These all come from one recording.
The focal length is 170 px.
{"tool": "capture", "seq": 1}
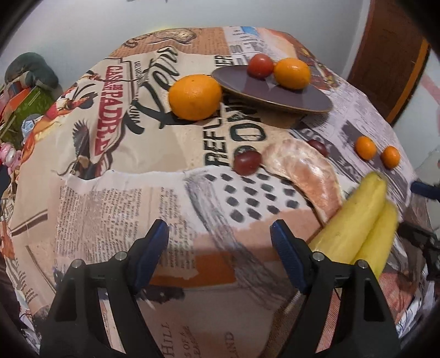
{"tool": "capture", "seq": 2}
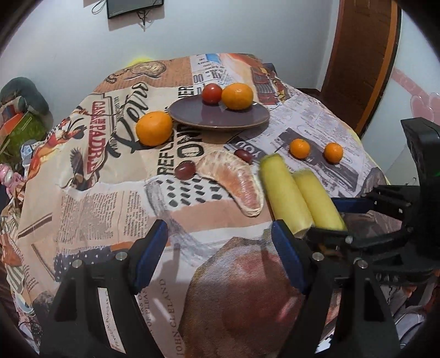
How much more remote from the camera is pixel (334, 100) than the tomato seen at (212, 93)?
Just about 128.5 cm.
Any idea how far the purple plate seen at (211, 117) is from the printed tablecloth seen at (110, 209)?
I get 23.8 cm.
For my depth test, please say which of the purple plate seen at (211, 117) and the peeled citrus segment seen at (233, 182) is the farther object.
It's the purple plate.
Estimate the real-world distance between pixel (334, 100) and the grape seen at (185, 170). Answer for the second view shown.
roughly 226.1 cm
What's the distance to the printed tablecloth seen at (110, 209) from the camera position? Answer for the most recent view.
About 17.3 cm.
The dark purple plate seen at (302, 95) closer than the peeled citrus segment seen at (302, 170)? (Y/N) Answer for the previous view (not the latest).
N
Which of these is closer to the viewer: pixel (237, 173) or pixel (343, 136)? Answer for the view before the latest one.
Pixel (237, 173) is the nearer one.
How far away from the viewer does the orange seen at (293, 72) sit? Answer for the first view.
Close to 21.8 cm.
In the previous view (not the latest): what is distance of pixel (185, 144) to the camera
Estimated at 17.0 cm.
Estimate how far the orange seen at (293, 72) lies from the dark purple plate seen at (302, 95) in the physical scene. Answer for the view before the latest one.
roughly 4.2 cm
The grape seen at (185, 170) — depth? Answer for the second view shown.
I'd say 21.6 cm.
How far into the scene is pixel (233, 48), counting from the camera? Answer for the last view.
Looks like 115.3 cm.
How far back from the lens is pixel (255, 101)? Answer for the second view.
I'd estimate 37.4 cm.
